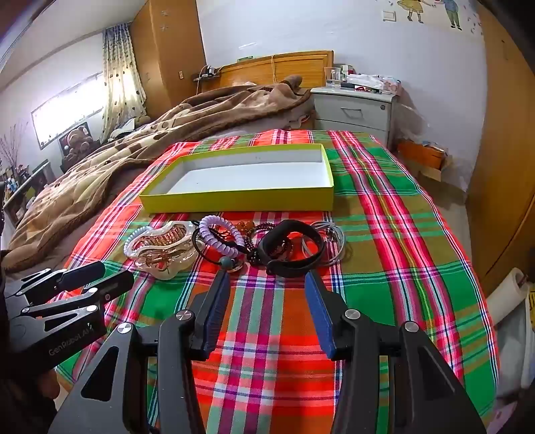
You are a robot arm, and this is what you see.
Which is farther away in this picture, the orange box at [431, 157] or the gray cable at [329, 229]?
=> Probably the orange box.
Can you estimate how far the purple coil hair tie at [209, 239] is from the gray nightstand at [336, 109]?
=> About 95.3 cm.
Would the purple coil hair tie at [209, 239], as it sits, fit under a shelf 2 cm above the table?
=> Nope.
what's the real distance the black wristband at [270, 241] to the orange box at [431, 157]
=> roughly 118.9 cm
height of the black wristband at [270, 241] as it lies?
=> I'd say 2.3 cm.
